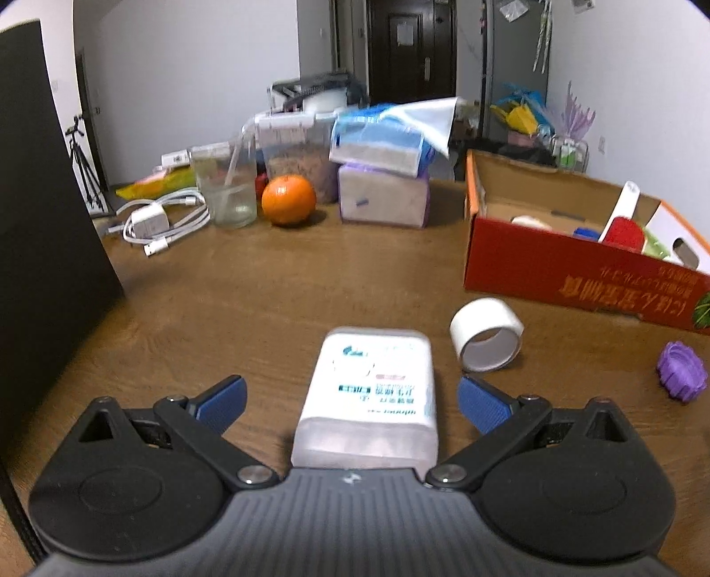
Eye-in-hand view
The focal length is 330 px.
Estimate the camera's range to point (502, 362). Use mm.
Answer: 206 mm
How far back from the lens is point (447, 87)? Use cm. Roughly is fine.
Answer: 374 cm
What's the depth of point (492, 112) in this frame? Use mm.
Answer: 2288 mm
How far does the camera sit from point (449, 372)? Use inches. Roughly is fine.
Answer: 8 in
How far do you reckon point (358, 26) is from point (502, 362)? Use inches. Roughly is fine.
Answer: 182 in
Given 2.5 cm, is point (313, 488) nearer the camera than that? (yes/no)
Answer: no
